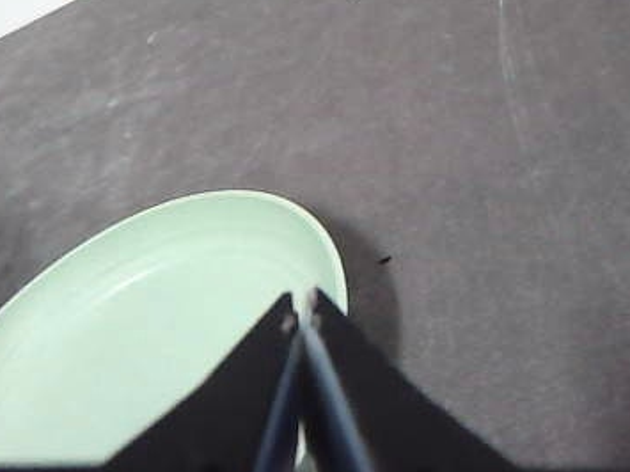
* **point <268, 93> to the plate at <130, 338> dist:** 17.6cm
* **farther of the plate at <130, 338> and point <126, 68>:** Point <126, 68>
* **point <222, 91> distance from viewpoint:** 48.7cm
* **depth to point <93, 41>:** 67.0cm
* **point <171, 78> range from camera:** 53.8cm
